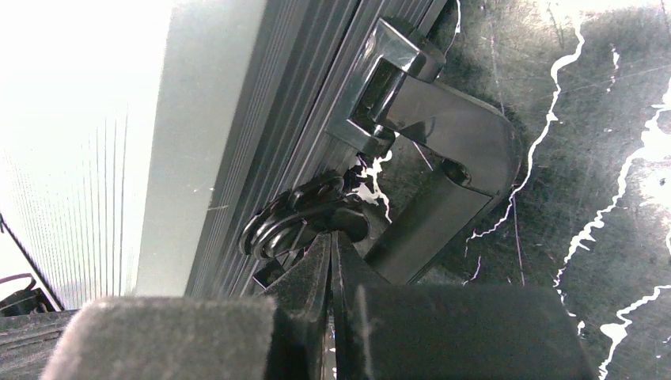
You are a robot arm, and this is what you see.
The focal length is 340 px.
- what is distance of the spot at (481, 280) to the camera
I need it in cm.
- ~14.9 cm
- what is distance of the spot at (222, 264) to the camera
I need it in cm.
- ~12.3 cm
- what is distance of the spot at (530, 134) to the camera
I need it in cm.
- ~12.0 cm
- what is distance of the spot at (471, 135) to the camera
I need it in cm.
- ~10.4 cm
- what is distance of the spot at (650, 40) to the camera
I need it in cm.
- ~9.6 cm
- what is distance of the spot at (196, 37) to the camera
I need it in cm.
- ~6.1 cm
